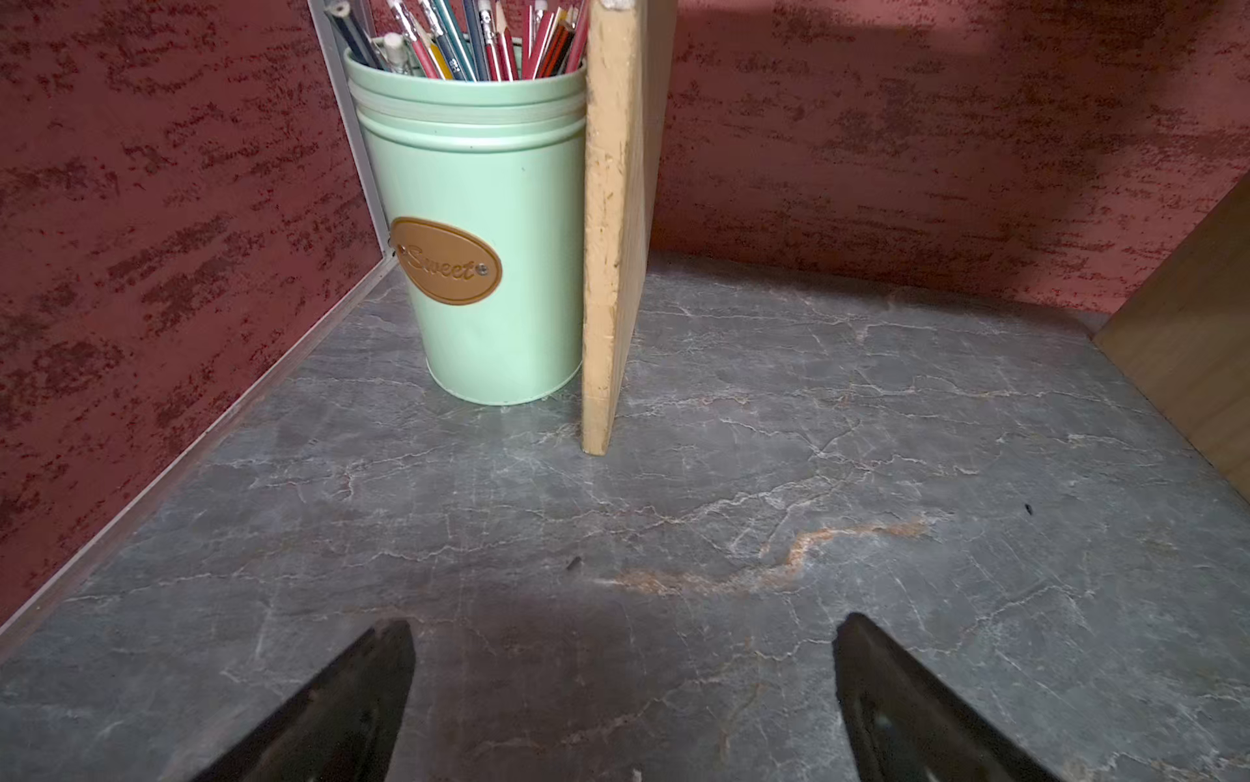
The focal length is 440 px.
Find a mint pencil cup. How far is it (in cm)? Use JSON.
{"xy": [475, 148], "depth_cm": 17.4}
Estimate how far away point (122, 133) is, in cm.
22.7
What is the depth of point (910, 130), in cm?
35.4
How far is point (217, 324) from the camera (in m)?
0.291
